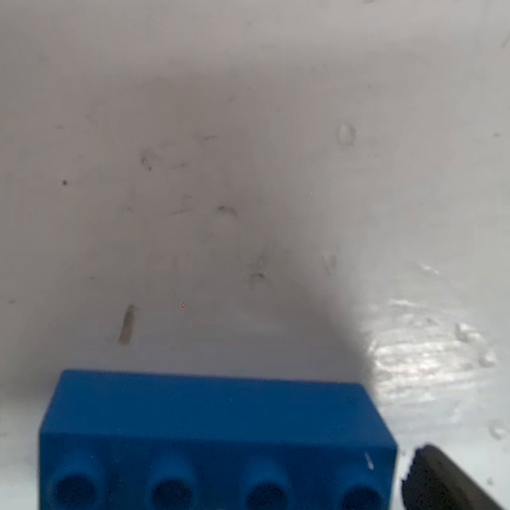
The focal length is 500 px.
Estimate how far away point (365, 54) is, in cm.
9.2
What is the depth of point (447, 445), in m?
0.11
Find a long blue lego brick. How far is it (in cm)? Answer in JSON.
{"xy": [215, 491], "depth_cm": 8.7}
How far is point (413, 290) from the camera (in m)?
0.10
